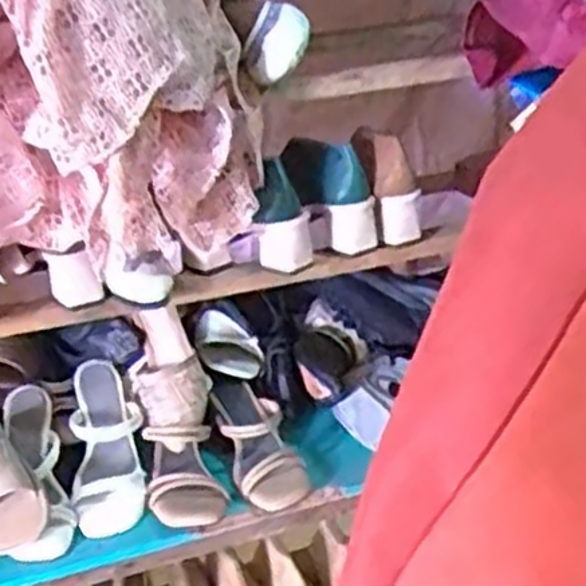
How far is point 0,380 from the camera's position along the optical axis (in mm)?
1157

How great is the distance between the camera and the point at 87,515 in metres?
1.022

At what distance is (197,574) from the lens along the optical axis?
56.82 inches

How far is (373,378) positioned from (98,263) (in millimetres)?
437

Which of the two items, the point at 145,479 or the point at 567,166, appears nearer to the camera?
the point at 567,166

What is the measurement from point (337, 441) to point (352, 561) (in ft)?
0.489

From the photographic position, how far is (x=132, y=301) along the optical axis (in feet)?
3.284

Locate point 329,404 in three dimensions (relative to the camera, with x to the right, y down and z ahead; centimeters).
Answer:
(4.4, 13.9, 115.1)

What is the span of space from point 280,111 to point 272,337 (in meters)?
0.342

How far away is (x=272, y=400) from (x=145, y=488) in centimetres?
19.7

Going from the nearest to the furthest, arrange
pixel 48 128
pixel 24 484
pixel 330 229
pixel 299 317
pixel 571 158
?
pixel 48 128, pixel 571 158, pixel 24 484, pixel 330 229, pixel 299 317

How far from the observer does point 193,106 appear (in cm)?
85.2

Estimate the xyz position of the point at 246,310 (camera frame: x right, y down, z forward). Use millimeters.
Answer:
(-62, 23, 1208)

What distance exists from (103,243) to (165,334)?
0.244m

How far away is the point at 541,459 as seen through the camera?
3.039 feet

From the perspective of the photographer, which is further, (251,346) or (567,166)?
(251,346)

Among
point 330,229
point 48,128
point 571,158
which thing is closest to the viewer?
point 48,128

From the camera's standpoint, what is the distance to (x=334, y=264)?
43.75 inches

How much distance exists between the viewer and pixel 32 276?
1057 millimetres

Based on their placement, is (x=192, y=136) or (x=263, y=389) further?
(x=263, y=389)

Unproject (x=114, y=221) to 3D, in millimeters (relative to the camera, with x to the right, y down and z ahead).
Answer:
(-162, -64, 836)

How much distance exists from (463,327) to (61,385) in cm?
52.7

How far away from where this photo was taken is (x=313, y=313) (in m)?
1.279
